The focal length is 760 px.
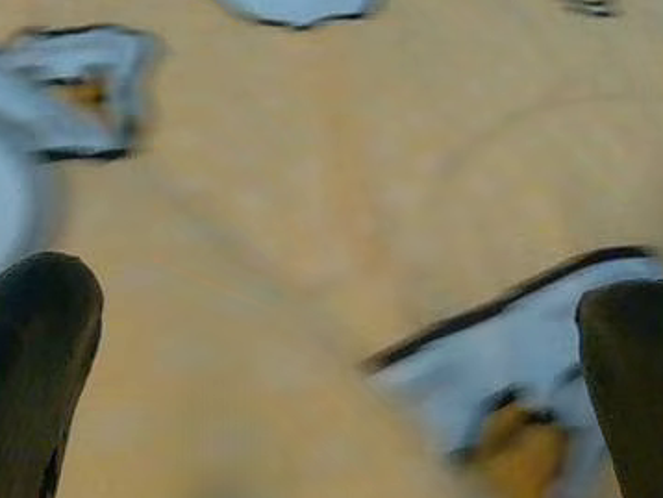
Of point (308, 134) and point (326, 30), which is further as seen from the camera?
point (326, 30)

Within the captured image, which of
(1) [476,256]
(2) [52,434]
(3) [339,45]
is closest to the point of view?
(2) [52,434]

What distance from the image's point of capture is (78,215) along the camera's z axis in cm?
25.3

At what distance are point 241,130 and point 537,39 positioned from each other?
0.638 ft

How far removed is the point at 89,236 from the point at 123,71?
0.347 ft

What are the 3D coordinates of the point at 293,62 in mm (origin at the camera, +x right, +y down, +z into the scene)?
(-18, -87, 353)

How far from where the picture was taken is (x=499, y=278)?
0.930 ft

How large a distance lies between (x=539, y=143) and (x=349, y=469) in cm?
20.2

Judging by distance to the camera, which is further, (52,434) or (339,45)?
(339,45)

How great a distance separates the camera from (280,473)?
0.190 meters

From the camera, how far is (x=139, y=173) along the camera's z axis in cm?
27.4

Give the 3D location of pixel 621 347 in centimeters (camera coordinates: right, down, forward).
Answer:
(3.5, 1.2, 9.7)

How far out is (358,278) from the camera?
0.864 ft

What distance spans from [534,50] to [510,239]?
152 millimetres

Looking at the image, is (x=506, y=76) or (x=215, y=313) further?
(x=506, y=76)

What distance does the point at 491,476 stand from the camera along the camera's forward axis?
24.6 cm

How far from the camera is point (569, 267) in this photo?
29.9 centimetres

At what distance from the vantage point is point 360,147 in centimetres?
31.2

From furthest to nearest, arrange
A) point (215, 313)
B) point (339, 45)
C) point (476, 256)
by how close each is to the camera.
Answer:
point (339, 45), point (476, 256), point (215, 313)

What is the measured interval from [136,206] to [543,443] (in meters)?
0.159

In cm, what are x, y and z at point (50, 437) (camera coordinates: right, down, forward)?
(-3.2, 2.1, 8.5)

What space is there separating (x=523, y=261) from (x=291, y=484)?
0.467ft

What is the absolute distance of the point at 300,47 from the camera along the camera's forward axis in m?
0.363
